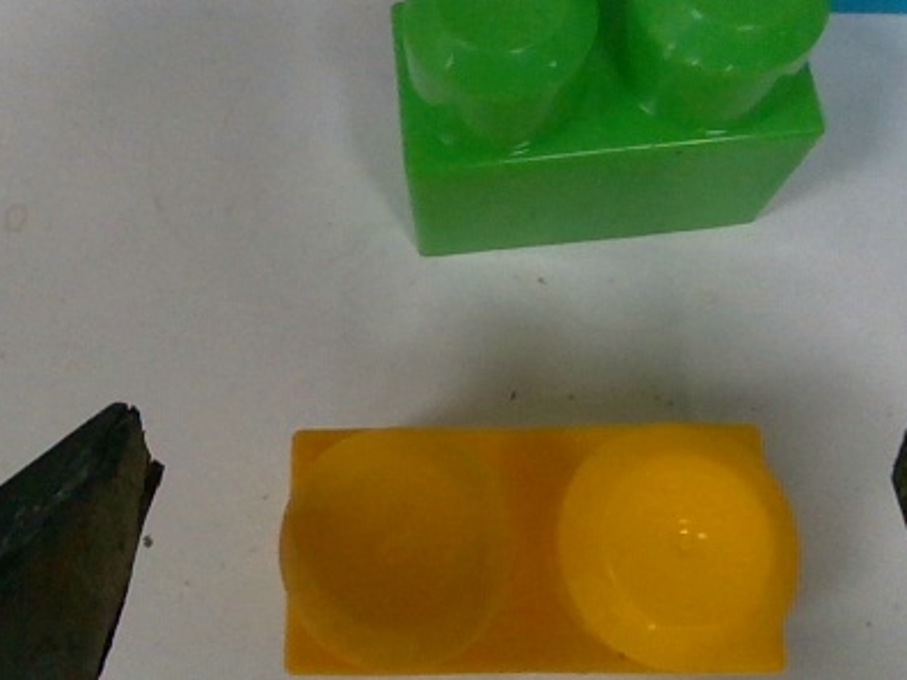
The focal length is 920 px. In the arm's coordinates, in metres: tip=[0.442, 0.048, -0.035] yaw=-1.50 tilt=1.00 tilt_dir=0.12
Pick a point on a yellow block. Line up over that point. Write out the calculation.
Yellow block: pixel (530, 555)
Going straight down, the gripper lands at: (512, 474)
Offset right in the picture ≈ 0.001 m
Offset up in the picture ≈ -0.010 m
Picture right, in the arm's axes = (cos(yaw), sin(yaw)) = (cos(-1.50), sin(-1.50)) = (0.071, -0.997)
Picture up, in the arm's axes = (-sin(yaw), cos(yaw)) = (0.997, 0.071)
Move = offset right × picture right + offset up × picture up = 0.001 × (0.071, -0.997) + (-0.010) × (0.997, 0.071) = (-0.010, -0.002) m
New position = tip + move = (0.442, 0.048) + (-0.010, -0.002) = (0.432, 0.046) m
Distance to move = √((-0.010)² + (-0.002)²) = 0.010 m
Lined up before the move (within 0.02 m)? 0.010 < 0.02, so yes
